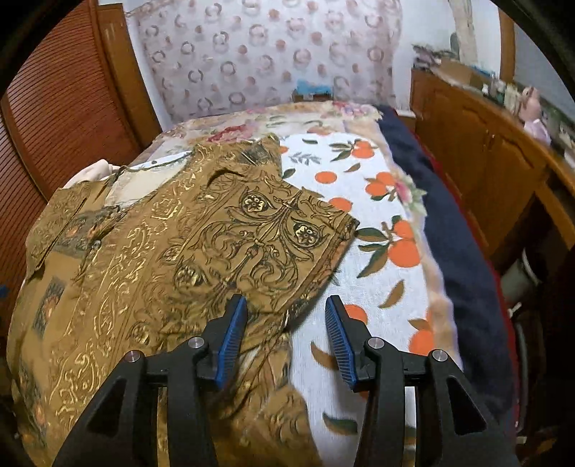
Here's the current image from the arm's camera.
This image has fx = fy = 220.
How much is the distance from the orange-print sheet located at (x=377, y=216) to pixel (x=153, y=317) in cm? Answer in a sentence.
I'd say 18.0 centimeters.
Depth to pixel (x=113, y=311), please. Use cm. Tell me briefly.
About 13.6 centimeters from the camera.
